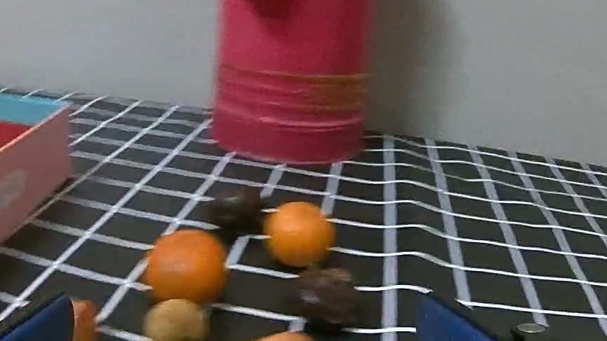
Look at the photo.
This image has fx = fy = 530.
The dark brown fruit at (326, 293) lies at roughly 24 centimetres from the camera.
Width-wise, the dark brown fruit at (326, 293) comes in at 3 centimetres.
